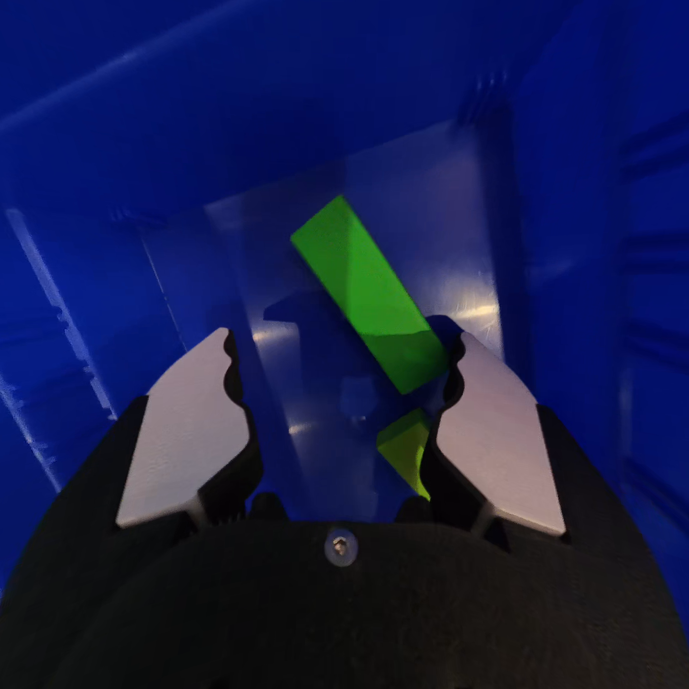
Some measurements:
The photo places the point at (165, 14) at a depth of 5.6 cm.
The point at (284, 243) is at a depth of 14.5 cm.
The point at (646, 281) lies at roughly 7.4 cm from the camera.
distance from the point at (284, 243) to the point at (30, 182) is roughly 8.9 cm
